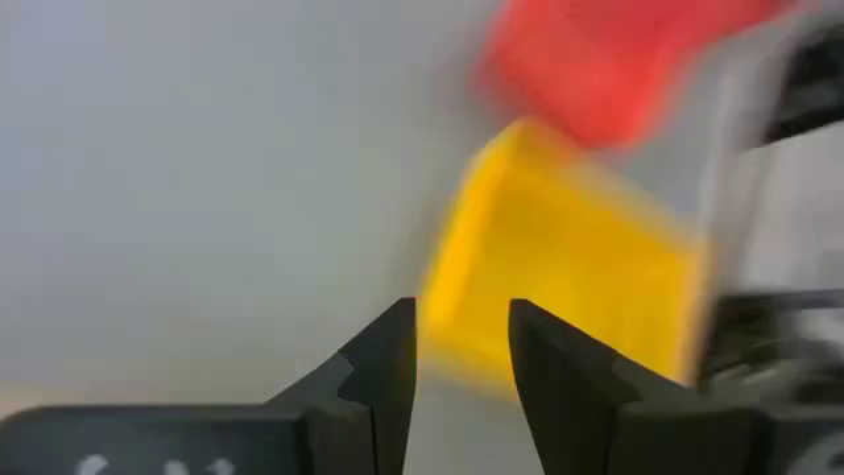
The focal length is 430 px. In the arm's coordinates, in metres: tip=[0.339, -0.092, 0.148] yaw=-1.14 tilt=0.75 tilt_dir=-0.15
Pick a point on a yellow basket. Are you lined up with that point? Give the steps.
Yellow basket: pixel (554, 264)
Where the gripper would land if lowered straight down: (325, 336)
Offset right in the image ≈ 0.136 m
Offset up in the image ≈ 0.047 m
Image right, in the arm's axes = (cos(yaw), sin(yaw)) = (cos(-1.14), sin(-1.14)) = (0.418, -0.909)
Image up, in the arm's axes = (-sin(yaw), cos(yaw)) = (0.909, 0.418)
Move = offset right · image right + offset up · image up = 0.136 · (0.418, -0.909) + 0.047 · (0.909, 0.418) = (0.100, -0.104) m
Target = tip + move = (0.339, -0.092) + (0.100, -0.104) = (0.439, -0.196) m
Length of the move = √(0.100² + (-0.104)²) = 0.144 m
Lined up (within 0.02 m)? 0.144 ≥ 0.02, so no
